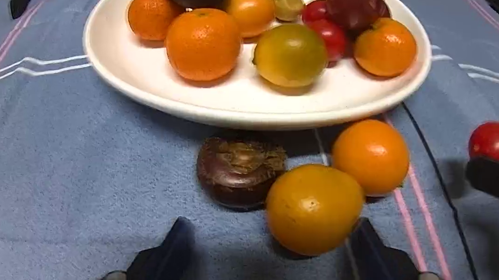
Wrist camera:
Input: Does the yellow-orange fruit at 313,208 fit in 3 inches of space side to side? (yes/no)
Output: Yes
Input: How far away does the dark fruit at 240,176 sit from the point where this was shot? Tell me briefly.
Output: Depth: 4.6 inches.
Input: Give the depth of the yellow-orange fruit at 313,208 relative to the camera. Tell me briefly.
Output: The yellow-orange fruit at 313,208 sits about 4.0 inches away.
